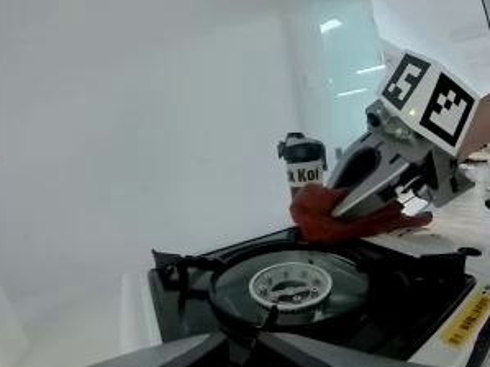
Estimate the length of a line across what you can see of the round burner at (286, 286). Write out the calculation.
Actual size: about 6.8 cm
Opposite edges: (248, 286), (331, 286)
Size in pixels = 331 - 248 = 83 px
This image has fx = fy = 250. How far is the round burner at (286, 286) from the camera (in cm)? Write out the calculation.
Distance = focal length * actual size / size in pixels = 250 * 6.8 / 83 = 20.5 cm
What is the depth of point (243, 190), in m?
1.187
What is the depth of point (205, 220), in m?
1.097
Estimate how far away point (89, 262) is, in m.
0.847
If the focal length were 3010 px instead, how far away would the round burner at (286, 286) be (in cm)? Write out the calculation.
Distance = focal length * actual size / size in pixels = 3010 * 6.8 / 83 = 246.6 cm
